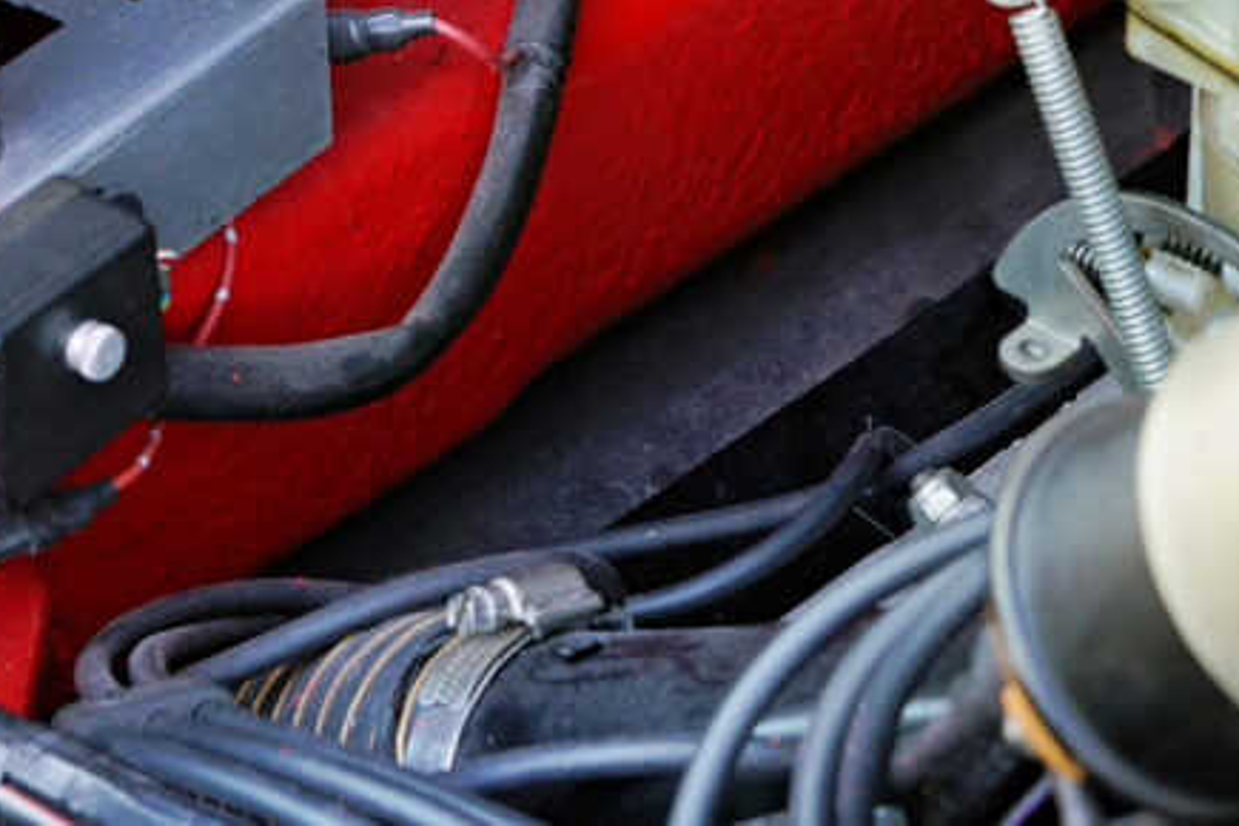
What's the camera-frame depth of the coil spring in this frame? approximately 85.4 centimeters
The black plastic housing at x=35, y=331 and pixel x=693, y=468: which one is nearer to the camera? the black plastic housing at x=35, y=331
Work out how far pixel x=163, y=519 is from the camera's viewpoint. approximately 92.8 centimeters
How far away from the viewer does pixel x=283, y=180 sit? approximately 93.4 centimeters
